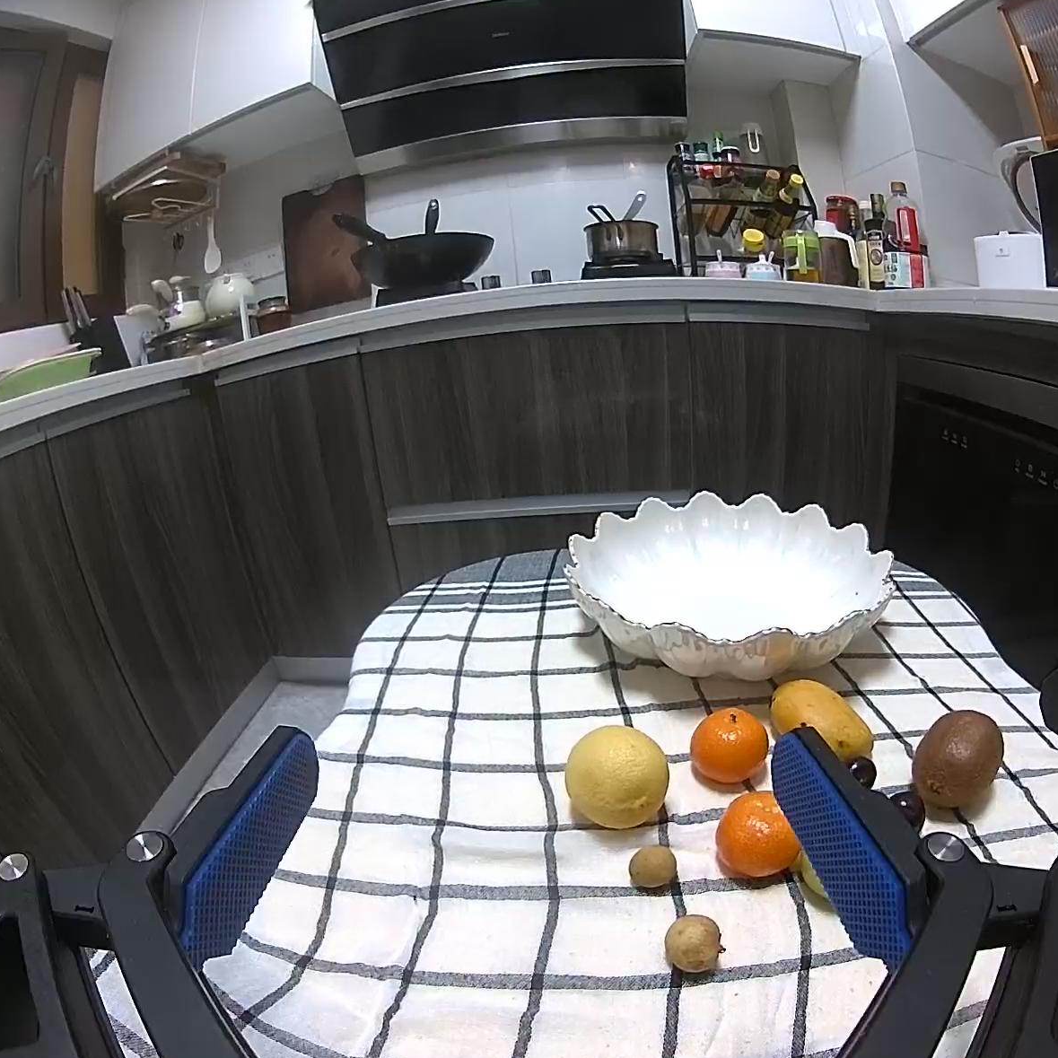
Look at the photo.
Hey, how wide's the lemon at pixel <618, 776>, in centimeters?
5 cm

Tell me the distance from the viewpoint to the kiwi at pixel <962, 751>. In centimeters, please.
23 cm

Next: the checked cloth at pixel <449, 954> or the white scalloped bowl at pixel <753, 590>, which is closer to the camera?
the checked cloth

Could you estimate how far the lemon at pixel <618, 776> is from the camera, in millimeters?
256 mm

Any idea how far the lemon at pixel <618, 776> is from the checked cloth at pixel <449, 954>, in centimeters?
12 cm

